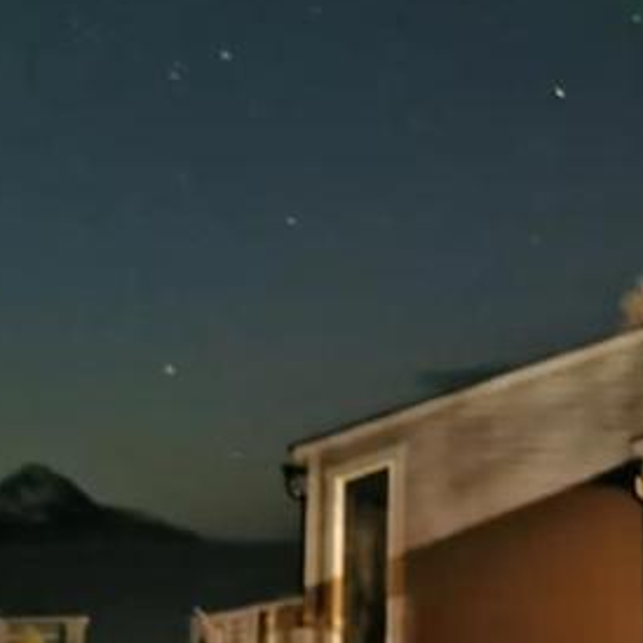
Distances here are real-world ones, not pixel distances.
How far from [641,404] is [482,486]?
85.3 inches

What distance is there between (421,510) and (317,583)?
1.47 meters

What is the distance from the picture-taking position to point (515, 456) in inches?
776

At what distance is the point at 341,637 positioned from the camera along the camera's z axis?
65.4 feet

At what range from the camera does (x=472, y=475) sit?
19.7 meters

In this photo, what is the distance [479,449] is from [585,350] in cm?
174

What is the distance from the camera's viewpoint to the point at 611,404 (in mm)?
19958

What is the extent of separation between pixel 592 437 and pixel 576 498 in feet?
2.49

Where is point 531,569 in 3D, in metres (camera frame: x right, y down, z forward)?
(2.40, 2.82, 19.42)

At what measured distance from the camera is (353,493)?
797 inches

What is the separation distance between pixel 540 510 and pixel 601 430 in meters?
1.20

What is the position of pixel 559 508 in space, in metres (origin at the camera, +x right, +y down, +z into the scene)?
(2.74, 2.15, 19.54)

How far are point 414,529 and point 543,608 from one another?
1726 mm

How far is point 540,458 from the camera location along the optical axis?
19708mm

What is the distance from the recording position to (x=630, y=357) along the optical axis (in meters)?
20.1

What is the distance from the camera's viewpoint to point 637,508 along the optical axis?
19.3m

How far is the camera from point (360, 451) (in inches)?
791

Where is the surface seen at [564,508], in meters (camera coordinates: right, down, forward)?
(2.80, 2.15, 19.53)
